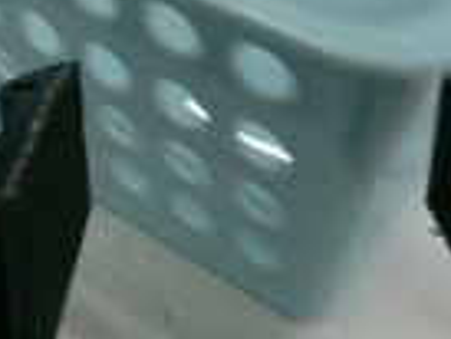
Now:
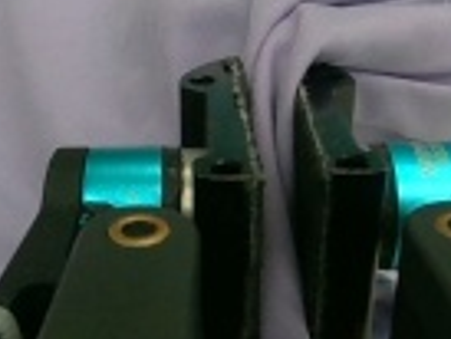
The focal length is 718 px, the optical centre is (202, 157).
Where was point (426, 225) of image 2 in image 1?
on the gripper
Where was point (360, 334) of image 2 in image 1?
on the gripper
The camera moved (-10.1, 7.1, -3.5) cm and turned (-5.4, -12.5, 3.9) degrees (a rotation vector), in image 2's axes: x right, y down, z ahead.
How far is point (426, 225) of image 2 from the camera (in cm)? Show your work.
Same point in image 1: it moves with the camera, so can't triangulate
Estimated depth ≈ 7.5 cm
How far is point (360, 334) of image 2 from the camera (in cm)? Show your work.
Same point in image 1: it moves with the camera, so can't triangulate
Estimated depth ≈ 8.8 cm
